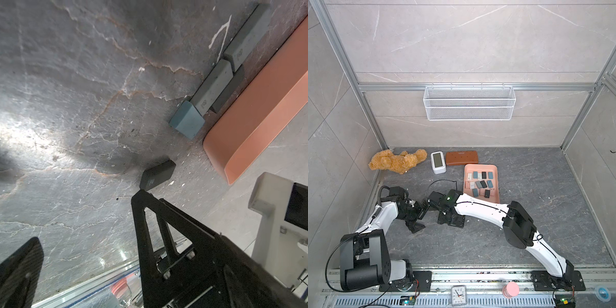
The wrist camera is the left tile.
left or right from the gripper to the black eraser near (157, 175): right
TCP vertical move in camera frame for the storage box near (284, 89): up
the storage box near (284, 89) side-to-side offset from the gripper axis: right 17.6 cm
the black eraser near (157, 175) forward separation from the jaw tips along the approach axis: 9.8 cm
